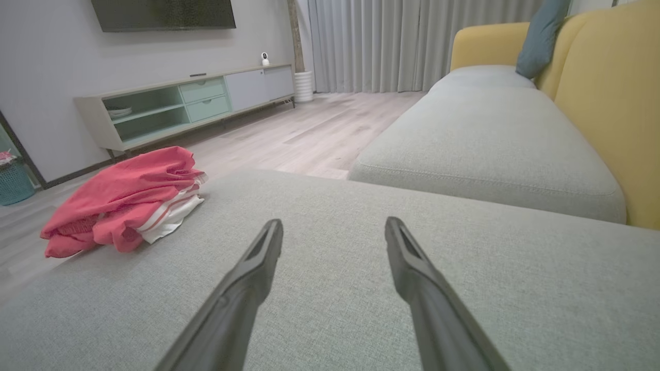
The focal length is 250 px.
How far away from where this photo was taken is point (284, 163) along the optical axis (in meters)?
1.610

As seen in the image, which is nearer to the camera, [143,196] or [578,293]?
[578,293]

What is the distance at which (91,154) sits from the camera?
184.2 cm

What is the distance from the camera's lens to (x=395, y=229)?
3.82 inches

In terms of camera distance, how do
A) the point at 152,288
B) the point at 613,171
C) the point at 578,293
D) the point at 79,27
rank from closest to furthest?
1. the point at 578,293
2. the point at 152,288
3. the point at 613,171
4. the point at 79,27

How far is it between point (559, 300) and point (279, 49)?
3814mm

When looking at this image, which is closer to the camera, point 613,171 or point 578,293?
point 578,293

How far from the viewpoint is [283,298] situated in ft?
0.809

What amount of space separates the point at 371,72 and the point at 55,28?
3.248 meters

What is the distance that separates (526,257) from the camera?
25.5 centimetres

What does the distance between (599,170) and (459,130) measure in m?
0.300

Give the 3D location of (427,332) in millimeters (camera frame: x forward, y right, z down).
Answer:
(66, 25, 33)

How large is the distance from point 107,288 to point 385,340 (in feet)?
1.064

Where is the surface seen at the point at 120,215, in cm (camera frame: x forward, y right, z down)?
(34.5, -29.1, 1.3)

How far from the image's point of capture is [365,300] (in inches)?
9.19

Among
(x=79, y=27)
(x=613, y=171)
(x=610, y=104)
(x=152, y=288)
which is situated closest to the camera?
(x=152, y=288)

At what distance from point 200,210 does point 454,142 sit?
0.573 m

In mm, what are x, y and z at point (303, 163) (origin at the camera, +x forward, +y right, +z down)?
(1563, -166, -265)

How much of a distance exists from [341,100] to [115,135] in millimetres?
2498

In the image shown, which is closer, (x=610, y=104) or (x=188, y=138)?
(x=610, y=104)

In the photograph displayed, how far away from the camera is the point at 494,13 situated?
2.700 meters

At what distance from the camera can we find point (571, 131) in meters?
0.661

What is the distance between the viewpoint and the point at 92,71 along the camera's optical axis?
1745 millimetres
